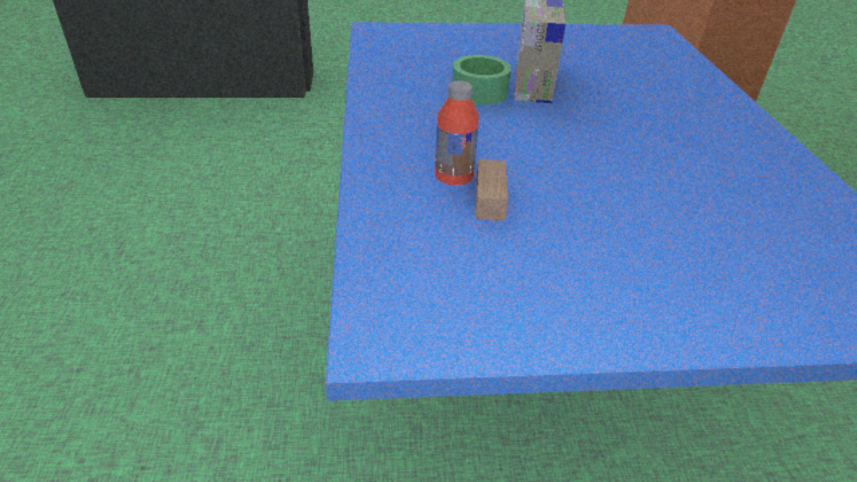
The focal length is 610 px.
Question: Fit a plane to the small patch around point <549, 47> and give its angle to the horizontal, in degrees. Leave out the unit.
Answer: 90

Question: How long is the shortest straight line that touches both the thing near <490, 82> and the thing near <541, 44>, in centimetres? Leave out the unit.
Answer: 1.1

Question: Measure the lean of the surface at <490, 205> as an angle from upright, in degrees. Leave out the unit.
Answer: 1

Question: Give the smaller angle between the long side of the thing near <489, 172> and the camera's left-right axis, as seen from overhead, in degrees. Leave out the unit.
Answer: 86

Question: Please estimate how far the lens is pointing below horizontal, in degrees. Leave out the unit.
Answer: 38

